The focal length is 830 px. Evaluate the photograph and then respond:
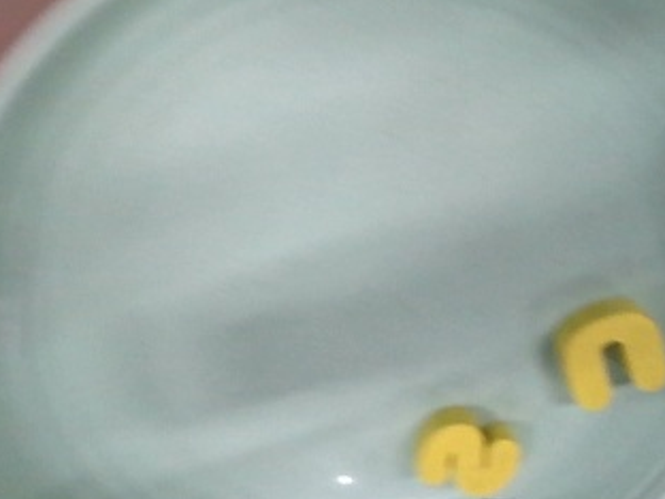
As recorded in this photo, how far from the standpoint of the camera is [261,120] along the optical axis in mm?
179

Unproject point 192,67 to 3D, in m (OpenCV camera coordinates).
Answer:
(-0.030, -0.039, 0.172)

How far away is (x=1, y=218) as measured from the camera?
0.176 meters

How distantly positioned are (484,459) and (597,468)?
2.9 cm

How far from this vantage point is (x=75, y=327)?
19.4 centimetres

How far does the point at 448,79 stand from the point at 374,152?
0.022 meters

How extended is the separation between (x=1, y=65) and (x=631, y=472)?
178 mm

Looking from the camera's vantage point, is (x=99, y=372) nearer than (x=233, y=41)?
No

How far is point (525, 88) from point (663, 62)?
0.090 feet

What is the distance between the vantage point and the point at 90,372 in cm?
19.8

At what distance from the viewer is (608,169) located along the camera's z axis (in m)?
0.183

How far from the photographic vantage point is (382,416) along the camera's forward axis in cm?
20.8

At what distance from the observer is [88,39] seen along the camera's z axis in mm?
160

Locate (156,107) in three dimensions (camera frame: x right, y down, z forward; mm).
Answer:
(-38, -31, 175)

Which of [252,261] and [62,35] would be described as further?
[252,261]

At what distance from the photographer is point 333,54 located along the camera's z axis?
0.173 meters

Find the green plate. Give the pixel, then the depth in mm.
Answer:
(252, 86), 175 mm
